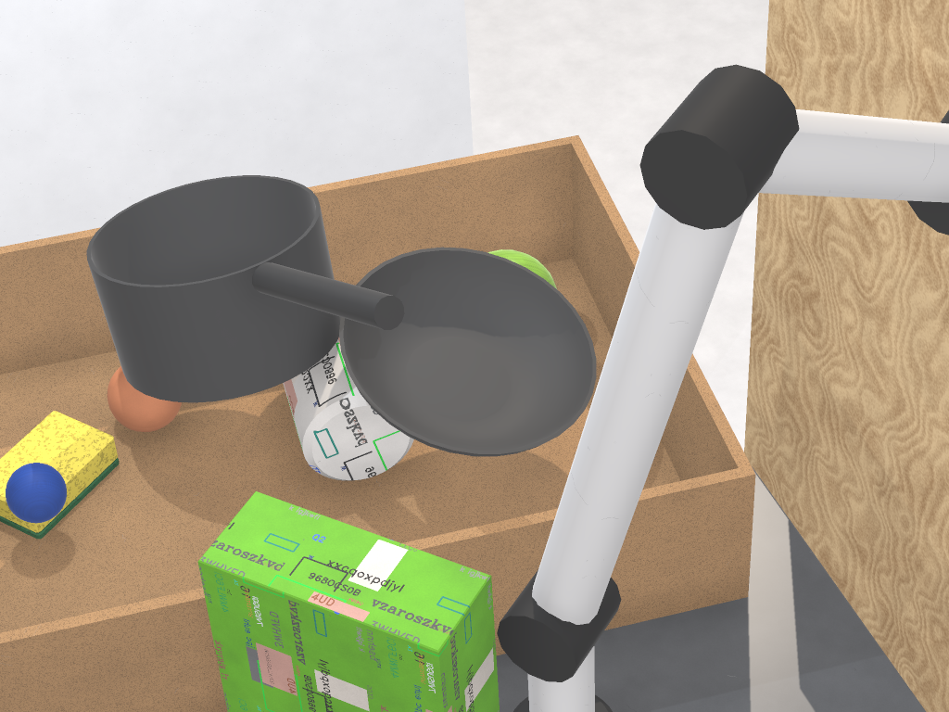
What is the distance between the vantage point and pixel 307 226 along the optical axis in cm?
153.6

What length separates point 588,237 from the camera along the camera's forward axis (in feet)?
5.43

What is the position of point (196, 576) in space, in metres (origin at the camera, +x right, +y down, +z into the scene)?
(-0.198, 0.156, 1.474)

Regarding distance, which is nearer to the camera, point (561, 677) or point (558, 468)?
point (561, 677)

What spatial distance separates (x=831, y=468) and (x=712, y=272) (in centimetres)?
93.1

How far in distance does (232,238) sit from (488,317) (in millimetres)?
205

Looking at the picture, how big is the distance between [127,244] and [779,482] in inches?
30.23

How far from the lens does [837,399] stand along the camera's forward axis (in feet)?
6.04

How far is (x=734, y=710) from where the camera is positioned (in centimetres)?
136.6

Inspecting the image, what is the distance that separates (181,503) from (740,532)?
0.42 m

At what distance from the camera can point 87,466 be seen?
1528 mm

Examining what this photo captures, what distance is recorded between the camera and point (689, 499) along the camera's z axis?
1359 millimetres

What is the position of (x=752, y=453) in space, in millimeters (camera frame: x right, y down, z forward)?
(278, 98, 2076)

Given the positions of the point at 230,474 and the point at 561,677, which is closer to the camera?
the point at 561,677

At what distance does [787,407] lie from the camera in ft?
6.42

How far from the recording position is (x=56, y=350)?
1645 mm

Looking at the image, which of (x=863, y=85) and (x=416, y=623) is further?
(x=863, y=85)
